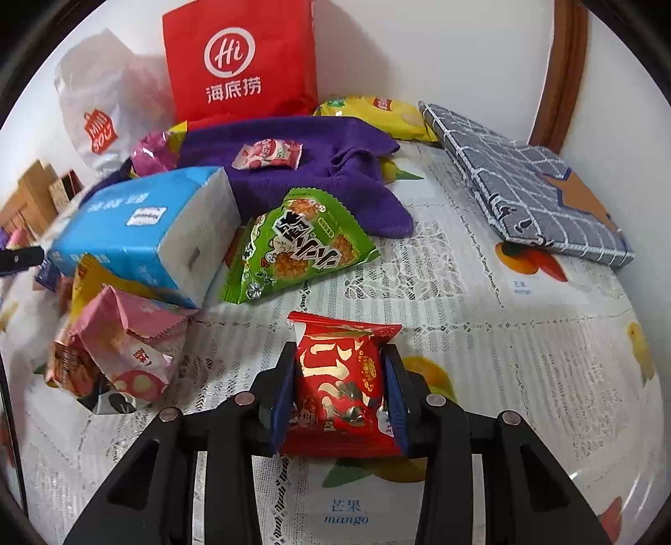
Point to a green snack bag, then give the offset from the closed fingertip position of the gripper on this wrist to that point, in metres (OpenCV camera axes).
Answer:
(294, 247), offset (-0.025, -0.056, 0.002)

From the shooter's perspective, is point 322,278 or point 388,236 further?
point 388,236

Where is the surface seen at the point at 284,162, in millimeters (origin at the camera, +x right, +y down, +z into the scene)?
(-58, -127, 242)

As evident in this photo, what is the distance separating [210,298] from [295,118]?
0.918 ft

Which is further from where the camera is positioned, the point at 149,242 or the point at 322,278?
the point at 322,278

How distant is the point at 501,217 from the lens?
173 millimetres

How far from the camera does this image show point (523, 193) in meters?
0.200

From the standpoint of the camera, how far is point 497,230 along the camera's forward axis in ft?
0.619

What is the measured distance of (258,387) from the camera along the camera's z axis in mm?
81

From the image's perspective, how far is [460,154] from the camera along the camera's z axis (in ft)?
0.739

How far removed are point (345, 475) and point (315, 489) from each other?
0.045ft

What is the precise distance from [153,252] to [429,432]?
13.4cm

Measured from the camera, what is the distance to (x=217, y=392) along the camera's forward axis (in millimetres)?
110

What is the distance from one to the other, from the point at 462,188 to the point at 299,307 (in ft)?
0.703

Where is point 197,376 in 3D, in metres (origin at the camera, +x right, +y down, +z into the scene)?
(-0.075, 0.048, 0.115)

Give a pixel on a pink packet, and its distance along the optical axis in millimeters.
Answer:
(126, 348), 75 millimeters

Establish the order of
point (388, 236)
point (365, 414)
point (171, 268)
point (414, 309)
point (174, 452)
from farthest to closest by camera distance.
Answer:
point (388, 236)
point (414, 309)
point (171, 268)
point (365, 414)
point (174, 452)

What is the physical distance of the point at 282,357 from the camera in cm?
9.9

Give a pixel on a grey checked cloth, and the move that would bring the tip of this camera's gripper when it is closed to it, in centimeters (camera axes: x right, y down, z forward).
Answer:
(532, 185), offset (23.3, -15.9, 10.5)

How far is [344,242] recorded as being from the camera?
0.145 m
